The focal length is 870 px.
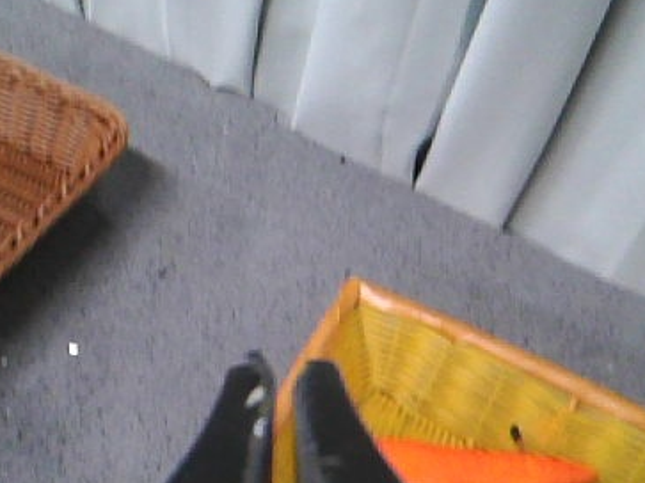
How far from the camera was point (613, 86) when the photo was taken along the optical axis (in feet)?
1.93

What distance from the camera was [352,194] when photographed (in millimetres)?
691

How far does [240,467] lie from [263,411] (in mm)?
12

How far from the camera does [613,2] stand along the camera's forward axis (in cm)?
56.0

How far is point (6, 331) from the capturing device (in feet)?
1.85

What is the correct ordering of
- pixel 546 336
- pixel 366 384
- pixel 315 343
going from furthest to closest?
pixel 546 336, pixel 366 384, pixel 315 343

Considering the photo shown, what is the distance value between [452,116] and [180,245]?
218 millimetres

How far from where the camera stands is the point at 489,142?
632mm

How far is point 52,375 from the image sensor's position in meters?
0.55

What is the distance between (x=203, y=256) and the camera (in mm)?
628

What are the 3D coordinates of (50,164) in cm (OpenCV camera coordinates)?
(-20.3, -5.8, 64.0)

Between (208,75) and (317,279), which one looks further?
(208,75)

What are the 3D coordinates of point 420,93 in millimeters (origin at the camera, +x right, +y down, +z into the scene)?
(70, -106, 622)

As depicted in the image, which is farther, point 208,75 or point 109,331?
point 208,75

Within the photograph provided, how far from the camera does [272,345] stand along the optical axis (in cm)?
59.2

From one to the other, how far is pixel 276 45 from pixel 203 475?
644 millimetres

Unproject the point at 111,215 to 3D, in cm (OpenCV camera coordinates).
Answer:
(-15.7, -1.9, 63.8)

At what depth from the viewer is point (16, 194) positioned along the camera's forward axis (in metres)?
0.62

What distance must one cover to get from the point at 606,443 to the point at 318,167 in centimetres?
30.0

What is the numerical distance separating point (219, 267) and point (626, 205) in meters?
0.29

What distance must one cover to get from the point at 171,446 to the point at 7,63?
302mm

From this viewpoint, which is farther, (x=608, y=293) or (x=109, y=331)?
(x=608, y=293)

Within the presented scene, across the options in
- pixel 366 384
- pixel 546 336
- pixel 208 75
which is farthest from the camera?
pixel 208 75
